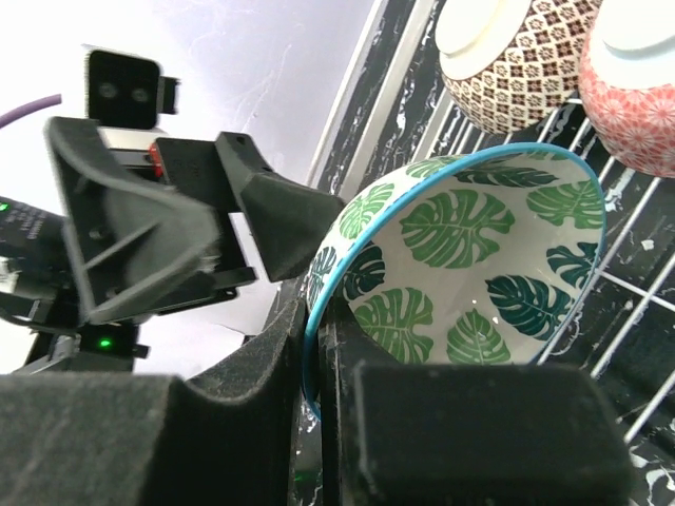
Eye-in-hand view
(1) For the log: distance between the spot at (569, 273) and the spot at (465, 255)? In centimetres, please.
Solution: 4.2
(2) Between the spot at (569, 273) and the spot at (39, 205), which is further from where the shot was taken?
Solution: spot at (39, 205)
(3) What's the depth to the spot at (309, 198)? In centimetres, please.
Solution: 20.9
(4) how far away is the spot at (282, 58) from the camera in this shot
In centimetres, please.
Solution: 62.2
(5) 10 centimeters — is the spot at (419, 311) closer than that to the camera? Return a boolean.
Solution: False
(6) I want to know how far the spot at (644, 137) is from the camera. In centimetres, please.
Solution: 17.6
